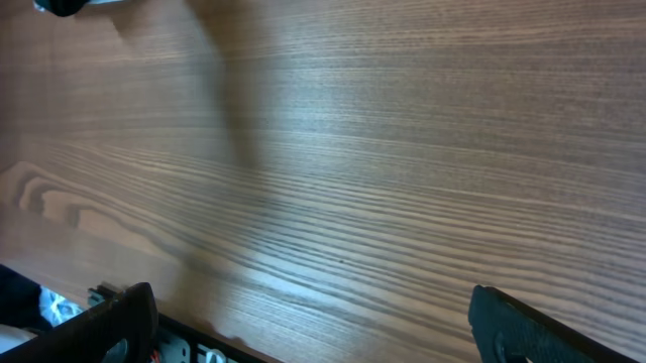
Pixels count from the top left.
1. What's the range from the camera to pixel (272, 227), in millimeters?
Pixel (272, 227) sits about 366 millimeters away.
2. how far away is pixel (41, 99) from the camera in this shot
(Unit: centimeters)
Approximately 58.6 centimeters.
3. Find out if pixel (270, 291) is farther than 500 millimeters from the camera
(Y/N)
N
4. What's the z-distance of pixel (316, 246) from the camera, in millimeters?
Depth: 341 millimeters.
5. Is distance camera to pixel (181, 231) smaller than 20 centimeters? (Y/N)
N
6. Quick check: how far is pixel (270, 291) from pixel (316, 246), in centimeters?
Close to 8.6 centimeters.
